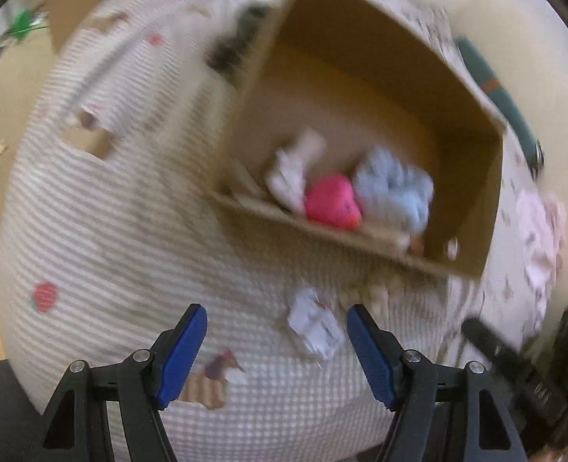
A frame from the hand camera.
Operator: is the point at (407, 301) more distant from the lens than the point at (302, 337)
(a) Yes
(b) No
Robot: (a)
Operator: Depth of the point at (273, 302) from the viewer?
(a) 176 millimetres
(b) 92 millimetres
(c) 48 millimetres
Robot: (a)
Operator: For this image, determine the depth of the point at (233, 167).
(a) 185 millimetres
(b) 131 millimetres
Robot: (a)
